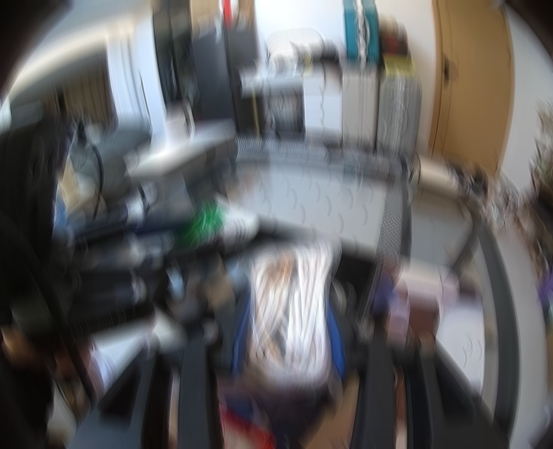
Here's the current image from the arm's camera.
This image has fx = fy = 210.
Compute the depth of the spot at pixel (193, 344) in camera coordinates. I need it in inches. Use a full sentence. The spot at pixel (193, 344) lies at roughly 2.7 inches from the camera.
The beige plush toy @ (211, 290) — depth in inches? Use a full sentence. The range from the camera to the beige plush toy @ (211, 290) is 5.9 inches.
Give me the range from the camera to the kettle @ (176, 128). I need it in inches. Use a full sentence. Relative to the camera, the kettle @ (176, 128) sits at a depth of 39.7 inches.
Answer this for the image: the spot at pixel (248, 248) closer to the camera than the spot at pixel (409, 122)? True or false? True
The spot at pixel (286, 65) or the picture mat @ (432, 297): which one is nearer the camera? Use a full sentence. Between the spot at pixel (286, 65) and the picture mat @ (432, 297), the one more in the foreground is the picture mat @ (432, 297).
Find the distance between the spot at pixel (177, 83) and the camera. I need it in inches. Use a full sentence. The scene depth at the spot at pixel (177, 83) is 73.8 inches.
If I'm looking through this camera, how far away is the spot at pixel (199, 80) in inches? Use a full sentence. The scene depth at the spot at pixel (199, 80) is 67.3 inches.
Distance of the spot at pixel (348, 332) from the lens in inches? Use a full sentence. The range from the camera to the spot at pixel (348, 332) is 3.1 inches.
